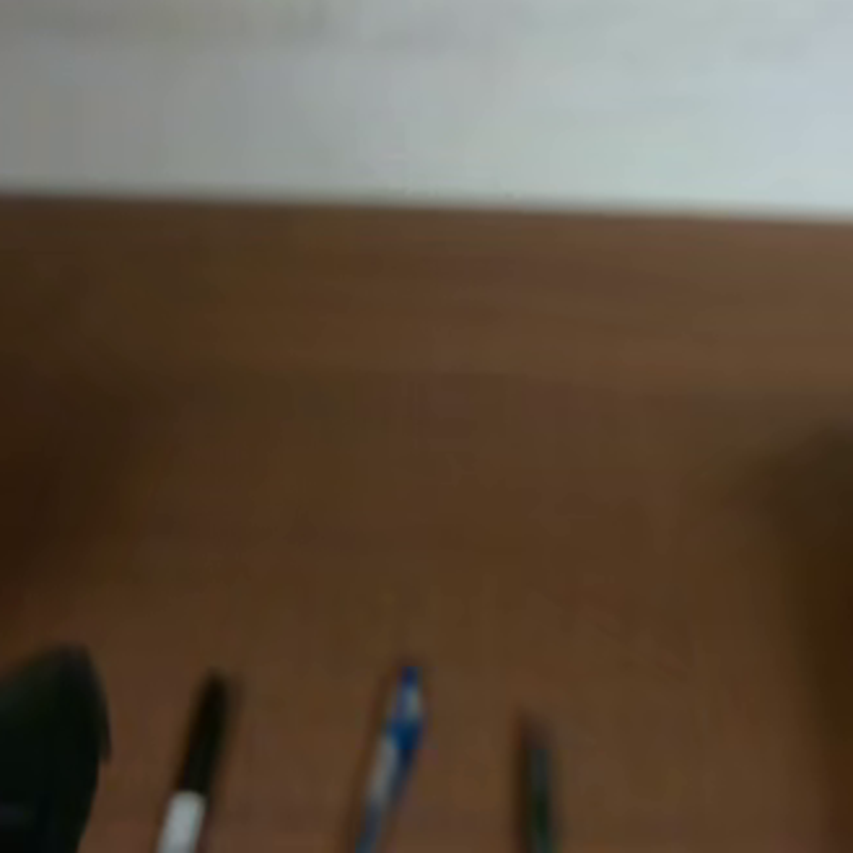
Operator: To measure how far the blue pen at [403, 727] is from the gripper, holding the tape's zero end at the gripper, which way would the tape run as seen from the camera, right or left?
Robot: left
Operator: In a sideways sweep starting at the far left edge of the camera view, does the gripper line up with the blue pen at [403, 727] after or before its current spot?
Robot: before
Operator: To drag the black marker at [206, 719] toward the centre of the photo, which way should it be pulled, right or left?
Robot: right
